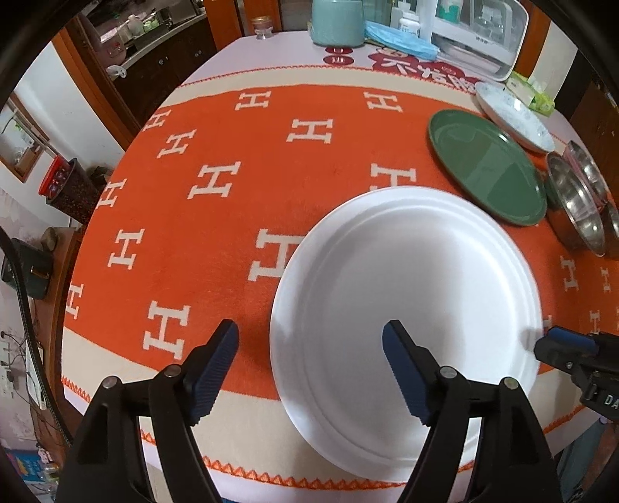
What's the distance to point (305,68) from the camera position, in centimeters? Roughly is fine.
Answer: Around 30 centimeters
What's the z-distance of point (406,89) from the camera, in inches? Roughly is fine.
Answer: Around 11 inches
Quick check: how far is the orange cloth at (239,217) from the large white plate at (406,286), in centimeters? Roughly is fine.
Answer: Around 15 centimeters
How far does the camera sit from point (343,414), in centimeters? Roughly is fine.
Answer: Around 13 centimeters
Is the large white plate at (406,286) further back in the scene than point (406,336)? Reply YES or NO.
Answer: YES
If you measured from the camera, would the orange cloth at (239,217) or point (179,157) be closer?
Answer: The orange cloth at (239,217)
